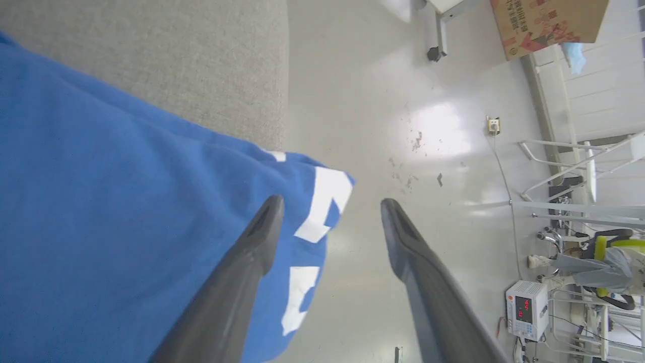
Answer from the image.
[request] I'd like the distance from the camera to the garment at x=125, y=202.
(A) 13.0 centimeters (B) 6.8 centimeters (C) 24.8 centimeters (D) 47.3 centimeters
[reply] (A)
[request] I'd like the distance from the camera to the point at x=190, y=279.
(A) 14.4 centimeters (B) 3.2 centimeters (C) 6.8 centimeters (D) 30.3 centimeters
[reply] (A)
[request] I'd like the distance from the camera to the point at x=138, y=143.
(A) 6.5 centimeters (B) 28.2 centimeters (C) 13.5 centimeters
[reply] (C)
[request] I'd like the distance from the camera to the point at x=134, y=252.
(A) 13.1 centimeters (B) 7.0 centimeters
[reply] (A)
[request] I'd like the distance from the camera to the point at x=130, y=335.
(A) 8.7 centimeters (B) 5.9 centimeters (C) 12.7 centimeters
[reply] (C)
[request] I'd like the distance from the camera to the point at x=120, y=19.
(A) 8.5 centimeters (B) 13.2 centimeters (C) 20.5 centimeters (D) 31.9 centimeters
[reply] (B)
